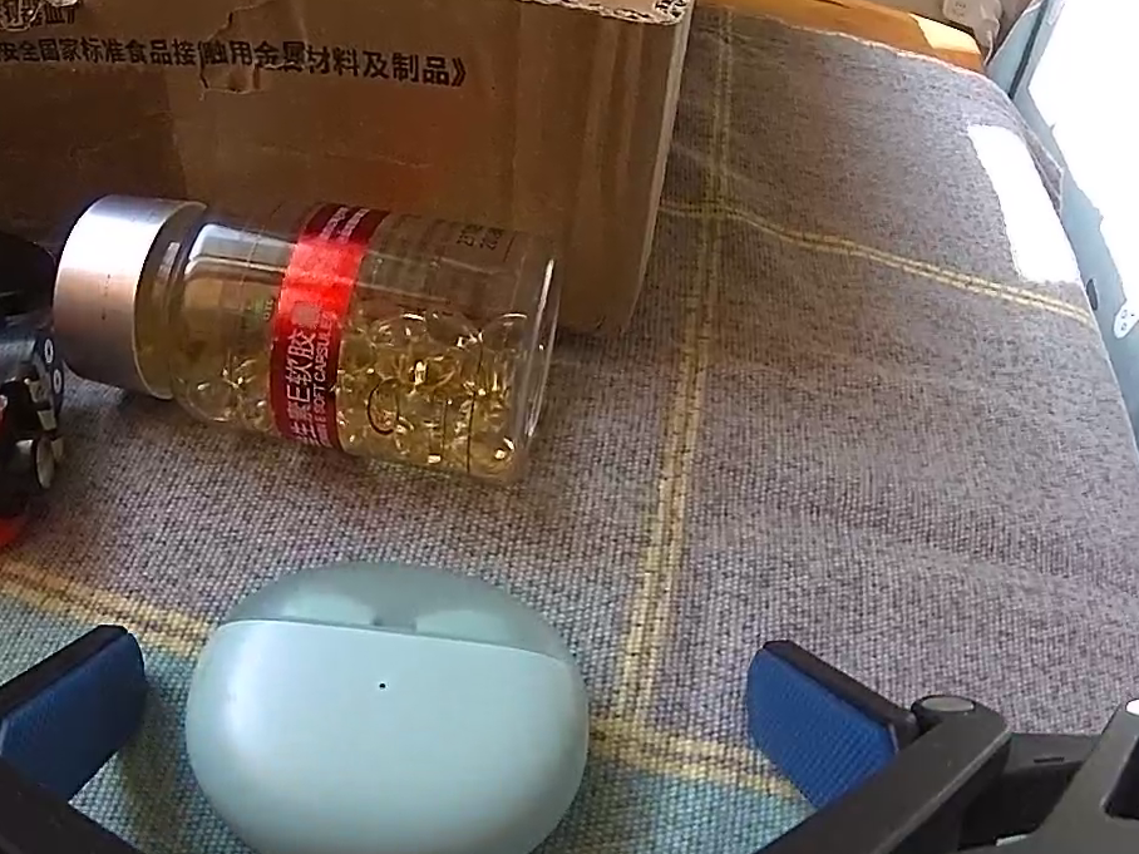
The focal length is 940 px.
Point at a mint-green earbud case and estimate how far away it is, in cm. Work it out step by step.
Position in the image: (384, 726)
Opposite edges: (186, 697), (588, 754)
Size in the image = √((588 - 186)² + (754 - 697)²) = 406 px
Real size ≈ 5.9 cm
Distance = focal length · real size / size in the image = 940 · 5.9 / 406 = 13.7 cm
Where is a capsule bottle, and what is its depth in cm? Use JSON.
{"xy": [329, 332], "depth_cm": 15.4}
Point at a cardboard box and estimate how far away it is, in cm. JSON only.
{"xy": [227, 105], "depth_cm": 17.5}
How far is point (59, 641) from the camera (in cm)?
15.4
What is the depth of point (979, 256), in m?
0.242
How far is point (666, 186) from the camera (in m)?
0.255
